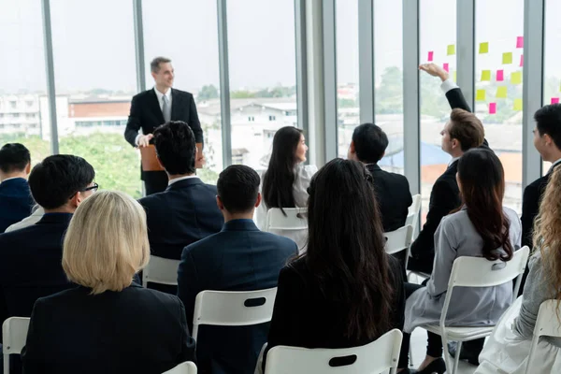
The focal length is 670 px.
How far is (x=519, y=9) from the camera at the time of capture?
15.9ft

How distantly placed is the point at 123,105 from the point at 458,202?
423 centimetres

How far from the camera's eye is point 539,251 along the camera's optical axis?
2199mm

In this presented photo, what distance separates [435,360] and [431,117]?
2837mm

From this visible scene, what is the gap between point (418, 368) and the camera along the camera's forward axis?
3.57m

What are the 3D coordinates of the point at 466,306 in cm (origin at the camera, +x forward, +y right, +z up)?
(311, 86, -55)

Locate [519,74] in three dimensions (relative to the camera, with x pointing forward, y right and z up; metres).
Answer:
(4.86, 1.74, 0.82)

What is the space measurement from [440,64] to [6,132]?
161 inches

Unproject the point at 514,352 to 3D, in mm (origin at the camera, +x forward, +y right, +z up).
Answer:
(2297, 805, -567)

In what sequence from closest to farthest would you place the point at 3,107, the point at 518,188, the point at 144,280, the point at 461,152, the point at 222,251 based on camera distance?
the point at 222,251 < the point at 144,280 < the point at 461,152 < the point at 518,188 < the point at 3,107

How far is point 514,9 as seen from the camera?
487 cm

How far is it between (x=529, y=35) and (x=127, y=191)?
422 cm

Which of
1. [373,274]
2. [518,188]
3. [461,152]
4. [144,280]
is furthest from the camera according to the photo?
[518,188]

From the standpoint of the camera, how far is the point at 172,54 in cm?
695

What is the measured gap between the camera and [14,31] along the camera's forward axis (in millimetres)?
6348

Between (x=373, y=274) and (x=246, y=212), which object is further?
(x=246, y=212)

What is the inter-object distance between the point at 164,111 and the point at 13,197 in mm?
2395

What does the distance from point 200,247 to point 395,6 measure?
4.35 m

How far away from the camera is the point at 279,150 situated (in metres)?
4.31

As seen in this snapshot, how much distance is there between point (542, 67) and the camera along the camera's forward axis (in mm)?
4691

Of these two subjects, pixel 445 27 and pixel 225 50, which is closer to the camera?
pixel 445 27

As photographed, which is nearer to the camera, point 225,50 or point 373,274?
point 373,274

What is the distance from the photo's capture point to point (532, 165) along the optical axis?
15.8 feet
